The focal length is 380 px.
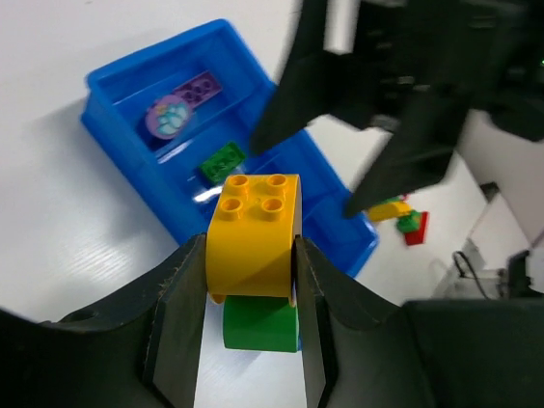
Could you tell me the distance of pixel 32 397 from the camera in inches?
1.66

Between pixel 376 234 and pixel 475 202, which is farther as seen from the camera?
pixel 475 202

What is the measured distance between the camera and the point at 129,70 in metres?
0.38

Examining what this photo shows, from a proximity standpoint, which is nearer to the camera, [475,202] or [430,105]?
[430,105]

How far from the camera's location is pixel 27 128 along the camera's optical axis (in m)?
0.38

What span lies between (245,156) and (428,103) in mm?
327

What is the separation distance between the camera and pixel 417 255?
670mm

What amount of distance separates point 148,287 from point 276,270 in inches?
2.04

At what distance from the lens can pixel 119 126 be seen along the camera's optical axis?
1.144ft

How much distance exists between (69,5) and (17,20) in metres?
0.06

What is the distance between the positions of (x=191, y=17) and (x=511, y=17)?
1.497 feet

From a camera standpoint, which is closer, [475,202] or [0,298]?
[0,298]

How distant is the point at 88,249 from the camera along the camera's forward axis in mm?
384

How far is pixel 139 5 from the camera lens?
0.49 meters

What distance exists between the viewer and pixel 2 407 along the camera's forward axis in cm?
3.8

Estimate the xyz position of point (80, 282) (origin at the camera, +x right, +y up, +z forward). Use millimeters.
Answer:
(-191, -78, 373)

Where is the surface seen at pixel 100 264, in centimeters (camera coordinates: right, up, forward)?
(-17.6, -6.3, 38.7)

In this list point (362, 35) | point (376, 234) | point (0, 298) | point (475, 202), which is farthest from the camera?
point (475, 202)

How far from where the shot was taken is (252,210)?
0.479 feet

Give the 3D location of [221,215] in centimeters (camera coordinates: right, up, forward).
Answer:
(-1.9, -0.4, 14.3)

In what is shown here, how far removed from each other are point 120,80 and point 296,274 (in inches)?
13.03

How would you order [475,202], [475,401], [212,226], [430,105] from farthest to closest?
[475,202], [430,105], [212,226], [475,401]

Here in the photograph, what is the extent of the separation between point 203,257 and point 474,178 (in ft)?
3.00
